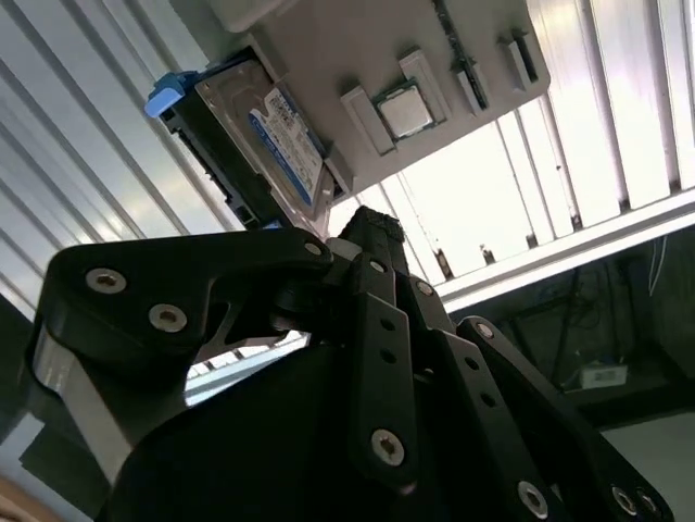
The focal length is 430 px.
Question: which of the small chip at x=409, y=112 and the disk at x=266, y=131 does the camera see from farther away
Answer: small chip

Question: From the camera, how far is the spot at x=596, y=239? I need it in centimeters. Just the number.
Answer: 38.2

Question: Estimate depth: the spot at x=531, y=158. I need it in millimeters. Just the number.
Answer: 348

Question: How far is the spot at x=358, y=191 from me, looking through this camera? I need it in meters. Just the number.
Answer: 0.358

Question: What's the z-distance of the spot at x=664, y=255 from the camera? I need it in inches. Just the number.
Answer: 51.3

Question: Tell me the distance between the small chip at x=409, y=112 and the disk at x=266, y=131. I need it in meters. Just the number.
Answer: 0.128

